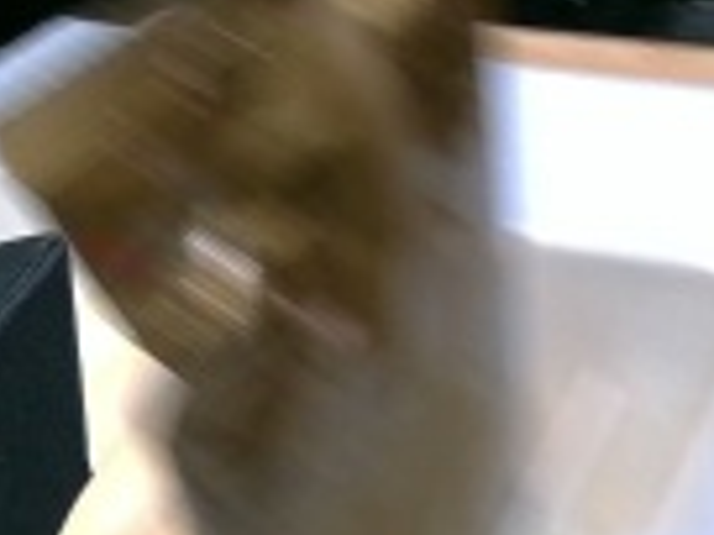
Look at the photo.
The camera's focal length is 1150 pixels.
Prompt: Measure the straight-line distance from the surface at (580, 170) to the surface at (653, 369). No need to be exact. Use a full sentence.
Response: A straight line from the surface at (580, 170) to the surface at (653, 369) would be 8 inches long.

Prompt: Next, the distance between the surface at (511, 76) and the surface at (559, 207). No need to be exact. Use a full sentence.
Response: Taking depth into account, the surface at (511, 76) and the surface at (559, 207) are 5 inches apart.

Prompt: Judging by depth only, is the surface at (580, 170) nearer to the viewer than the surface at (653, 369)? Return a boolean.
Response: False

